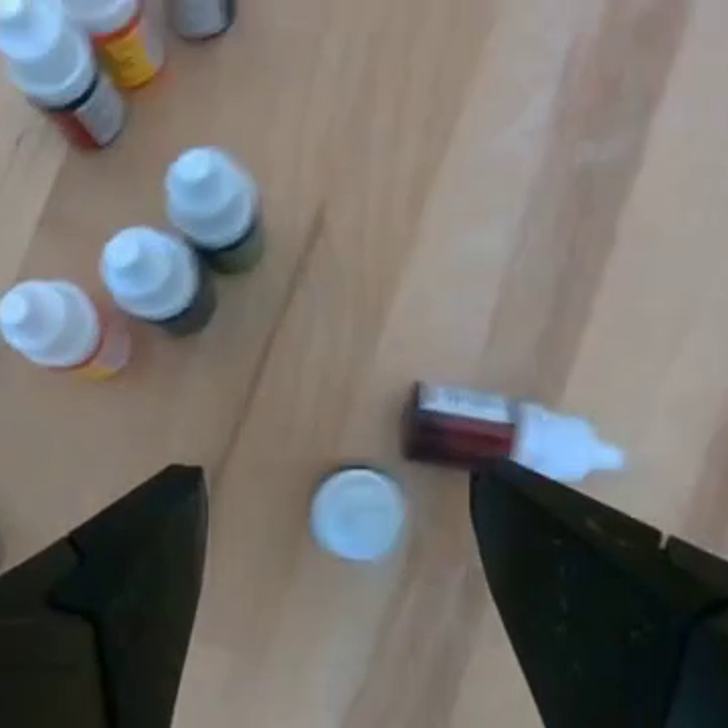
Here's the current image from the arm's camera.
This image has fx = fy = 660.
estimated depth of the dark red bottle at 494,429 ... 14.1 cm
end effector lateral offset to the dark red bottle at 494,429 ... 3.6 cm right
